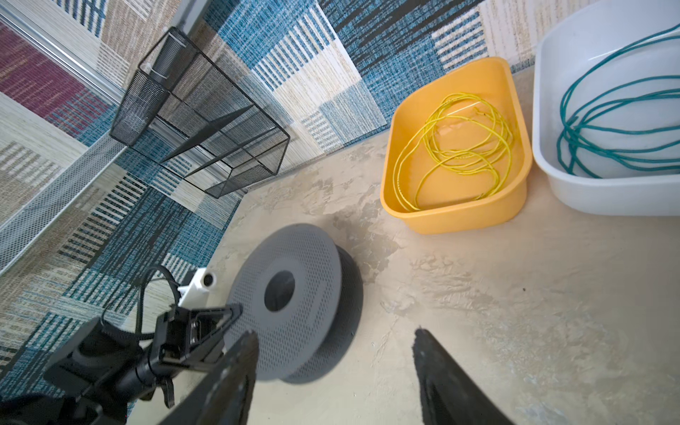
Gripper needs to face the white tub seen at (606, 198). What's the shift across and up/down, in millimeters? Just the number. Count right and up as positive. [222, 8]
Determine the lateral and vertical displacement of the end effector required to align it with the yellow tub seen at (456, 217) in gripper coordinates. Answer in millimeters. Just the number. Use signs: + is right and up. [132, -36]
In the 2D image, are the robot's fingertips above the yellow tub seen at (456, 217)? No
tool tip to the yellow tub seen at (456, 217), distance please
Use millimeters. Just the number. 214
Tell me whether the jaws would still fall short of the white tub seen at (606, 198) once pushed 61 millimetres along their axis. Yes
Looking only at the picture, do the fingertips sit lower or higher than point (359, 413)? Higher
